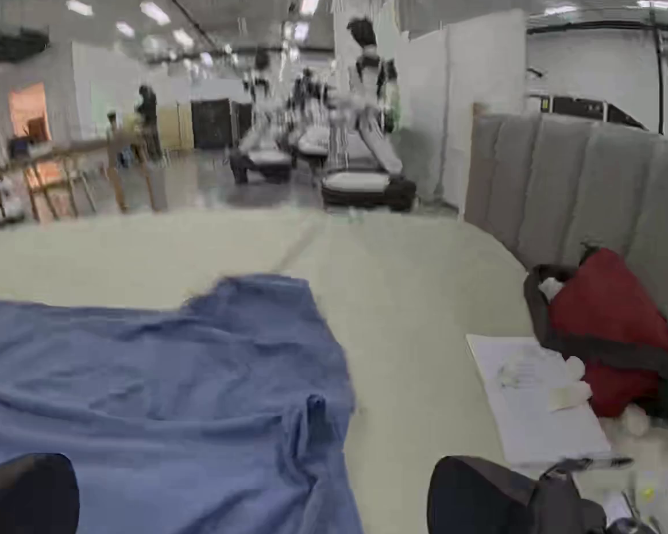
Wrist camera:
(1) What's the depth to the spot at 122,204 in m?
Solution: Estimated at 1.64 m.
(2) How far away from the viewer does the spot at 447,212 sit in m?
Solution: About 3.01 m from the camera.
(3) How far is the spot at 294,165 from me, looking through this camera in m?
Solution: The spot at 294,165 sits about 4.04 m away.
(4) The spot at 244,202 vs the spot at 371,440, which is nearer the lens?
Solution: The spot at 371,440 is closer to the camera.
